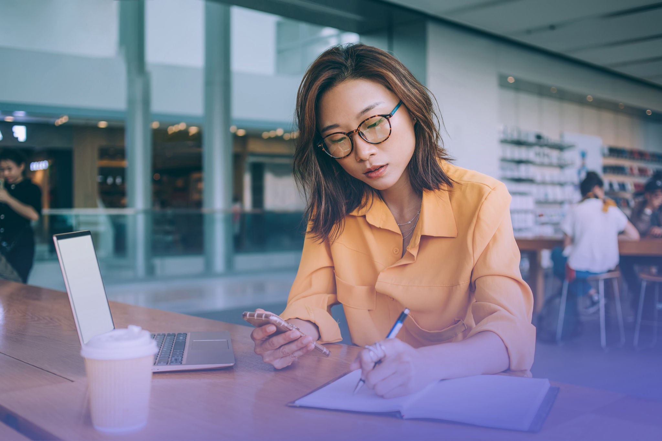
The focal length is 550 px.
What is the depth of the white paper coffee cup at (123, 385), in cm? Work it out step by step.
Endpoints: (119, 328), (118, 432)
Physical size ≈ 12.4 cm
Size in pixels = √((119 - 118)² + (432 - 328)²) = 104 px
Distance = focal length × physical size / size in pixels = 550 × 12.4 / 104 = 65.6 cm
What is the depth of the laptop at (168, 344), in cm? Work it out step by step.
Endpoints: (52, 236), (231, 366)
Physical size ≈ 42.7 cm
Size in pixels = √((231 - 52)² + (366 - 236)²) = 221 px
Distance = focal length × physical size / size in pixels = 550 × 42.7 / 221 = 106.3 cm
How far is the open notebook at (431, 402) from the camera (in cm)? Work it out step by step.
Endpoints: (320, 386), (550, 410)
Physical size ≈ 31.3 cm
Size in pixels = √((550 - 320)² + (410 - 386)²) = 231 px
Distance = focal length × physical size / size in pixels = 550 × 31.3 / 231 = 74.5 cm
